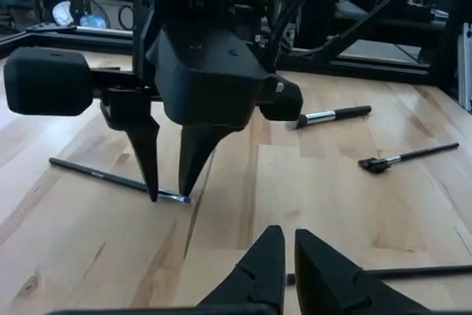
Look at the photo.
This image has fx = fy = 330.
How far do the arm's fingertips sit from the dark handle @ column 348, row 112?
Something like 0.355m.

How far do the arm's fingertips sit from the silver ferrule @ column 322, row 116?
Something like 0.324m.

